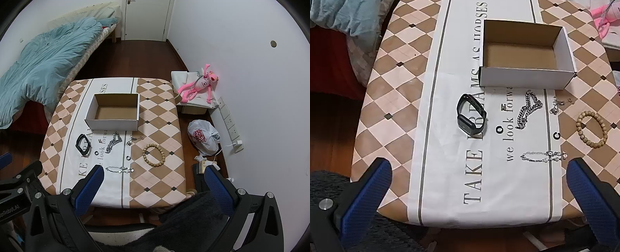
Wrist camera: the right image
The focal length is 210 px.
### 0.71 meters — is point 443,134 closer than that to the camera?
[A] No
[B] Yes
B

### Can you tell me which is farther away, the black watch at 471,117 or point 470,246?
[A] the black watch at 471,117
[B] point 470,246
B

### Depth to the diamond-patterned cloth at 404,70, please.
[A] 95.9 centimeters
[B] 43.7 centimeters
B

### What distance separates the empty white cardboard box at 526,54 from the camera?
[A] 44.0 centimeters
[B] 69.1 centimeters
A

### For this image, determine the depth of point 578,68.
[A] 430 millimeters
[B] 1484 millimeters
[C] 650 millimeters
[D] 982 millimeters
A

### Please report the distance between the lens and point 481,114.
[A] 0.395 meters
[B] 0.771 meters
A

